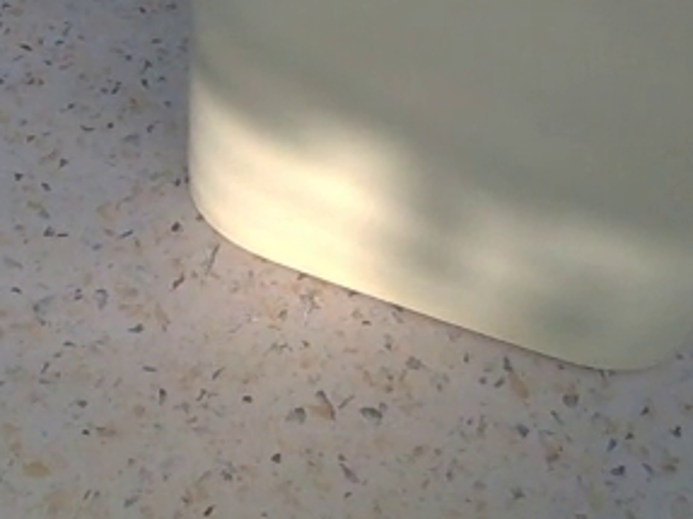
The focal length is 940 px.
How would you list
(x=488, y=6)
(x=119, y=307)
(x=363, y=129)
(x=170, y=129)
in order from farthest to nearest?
(x=170, y=129)
(x=119, y=307)
(x=363, y=129)
(x=488, y=6)

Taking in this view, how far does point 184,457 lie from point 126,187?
6.5cm

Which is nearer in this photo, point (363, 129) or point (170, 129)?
point (363, 129)

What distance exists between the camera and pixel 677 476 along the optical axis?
7.57 inches

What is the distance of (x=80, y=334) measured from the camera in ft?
0.613

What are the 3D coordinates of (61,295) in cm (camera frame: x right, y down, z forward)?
(-5.8, 0.7, 19.1)

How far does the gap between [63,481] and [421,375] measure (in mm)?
72

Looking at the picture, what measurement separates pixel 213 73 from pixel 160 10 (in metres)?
0.084

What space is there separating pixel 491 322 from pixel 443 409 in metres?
0.021

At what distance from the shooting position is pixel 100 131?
217 mm

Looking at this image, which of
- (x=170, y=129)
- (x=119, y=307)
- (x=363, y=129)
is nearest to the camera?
(x=363, y=129)

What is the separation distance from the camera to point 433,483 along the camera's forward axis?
183 mm

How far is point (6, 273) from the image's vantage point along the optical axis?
0.191 metres

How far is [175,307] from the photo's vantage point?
19.4cm

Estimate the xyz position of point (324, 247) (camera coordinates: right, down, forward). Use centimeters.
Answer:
(-0.5, -0.3, 19.4)

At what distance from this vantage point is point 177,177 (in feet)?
0.700

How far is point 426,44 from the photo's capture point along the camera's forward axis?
5.66 inches

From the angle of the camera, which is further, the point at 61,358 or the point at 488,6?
the point at 61,358

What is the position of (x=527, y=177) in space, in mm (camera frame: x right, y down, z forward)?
(31, -14, 162)

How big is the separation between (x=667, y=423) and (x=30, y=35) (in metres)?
0.174

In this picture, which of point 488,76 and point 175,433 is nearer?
point 488,76

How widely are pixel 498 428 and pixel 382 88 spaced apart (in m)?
0.075

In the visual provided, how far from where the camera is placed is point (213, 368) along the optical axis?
0.617 feet
